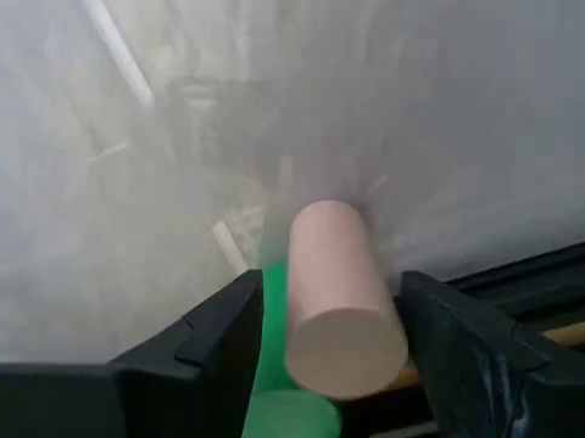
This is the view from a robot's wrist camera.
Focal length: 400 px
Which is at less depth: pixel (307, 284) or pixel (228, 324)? pixel (228, 324)
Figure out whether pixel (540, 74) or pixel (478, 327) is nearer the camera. pixel (478, 327)
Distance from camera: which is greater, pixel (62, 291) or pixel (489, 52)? pixel (62, 291)
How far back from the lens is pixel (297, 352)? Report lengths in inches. 3.8 in
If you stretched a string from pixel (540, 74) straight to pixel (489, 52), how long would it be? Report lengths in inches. 0.8 in
